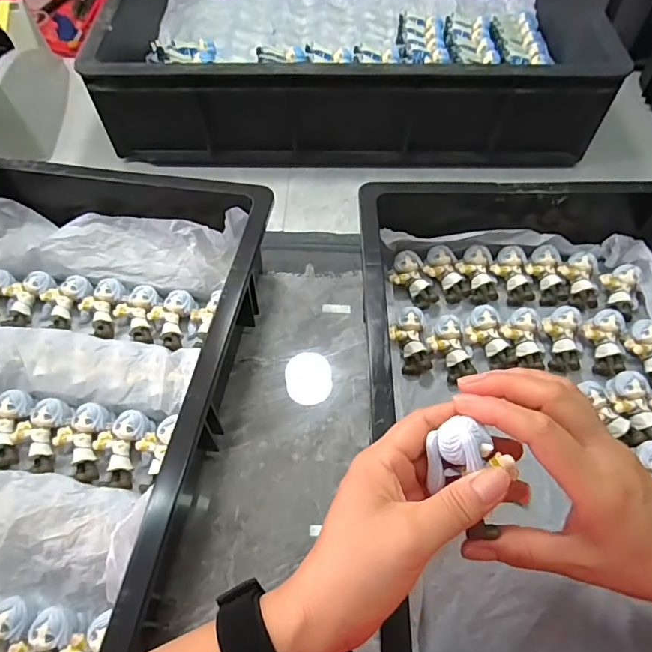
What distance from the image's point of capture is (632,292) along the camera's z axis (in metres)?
0.466

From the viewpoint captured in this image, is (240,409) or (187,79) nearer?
(240,409)

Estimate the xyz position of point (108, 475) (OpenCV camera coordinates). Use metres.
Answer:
(-0.173, 0.119, 0.374)

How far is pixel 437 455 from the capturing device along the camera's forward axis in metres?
0.242

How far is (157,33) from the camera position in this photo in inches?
27.01

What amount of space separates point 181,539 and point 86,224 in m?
0.303

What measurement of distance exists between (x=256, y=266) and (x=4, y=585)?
33.2 cm

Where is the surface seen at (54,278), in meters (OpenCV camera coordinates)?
(-0.262, -0.045, 0.464)

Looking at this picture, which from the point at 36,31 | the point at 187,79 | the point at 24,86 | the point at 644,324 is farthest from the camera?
the point at 36,31

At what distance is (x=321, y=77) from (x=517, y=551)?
47.0cm

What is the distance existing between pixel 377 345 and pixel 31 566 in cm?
28.8

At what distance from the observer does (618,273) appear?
470 millimetres

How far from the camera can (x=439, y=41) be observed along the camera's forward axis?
647 millimetres

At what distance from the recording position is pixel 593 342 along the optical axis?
44.1cm

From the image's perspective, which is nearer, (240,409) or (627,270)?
(240,409)

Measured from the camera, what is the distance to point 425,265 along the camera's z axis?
480 mm

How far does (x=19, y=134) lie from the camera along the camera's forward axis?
0.573 metres

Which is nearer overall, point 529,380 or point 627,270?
point 529,380

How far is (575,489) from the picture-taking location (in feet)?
0.724

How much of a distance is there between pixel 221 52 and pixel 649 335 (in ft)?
2.025

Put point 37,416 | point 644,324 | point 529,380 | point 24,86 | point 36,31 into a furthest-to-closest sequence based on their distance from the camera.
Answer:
1. point 36,31
2. point 24,86
3. point 644,324
4. point 37,416
5. point 529,380

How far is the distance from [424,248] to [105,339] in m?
0.319

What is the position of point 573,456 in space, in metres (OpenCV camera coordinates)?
(0.119, 0.063, 0.225)
